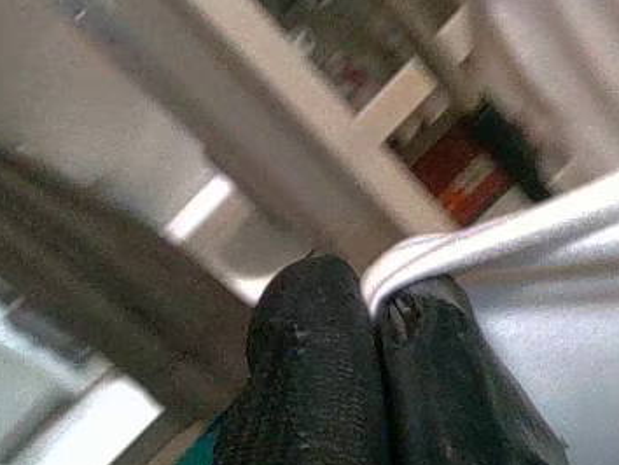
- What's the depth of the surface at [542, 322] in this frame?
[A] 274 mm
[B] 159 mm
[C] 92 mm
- [C] 92 mm
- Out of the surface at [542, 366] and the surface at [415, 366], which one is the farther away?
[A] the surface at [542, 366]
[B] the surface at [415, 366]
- [A] the surface at [542, 366]
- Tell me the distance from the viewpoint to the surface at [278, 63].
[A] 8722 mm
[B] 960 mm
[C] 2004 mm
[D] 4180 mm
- [B] 960 mm
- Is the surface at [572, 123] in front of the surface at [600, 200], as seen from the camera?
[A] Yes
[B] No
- [B] No
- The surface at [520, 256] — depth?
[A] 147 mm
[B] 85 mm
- [B] 85 mm
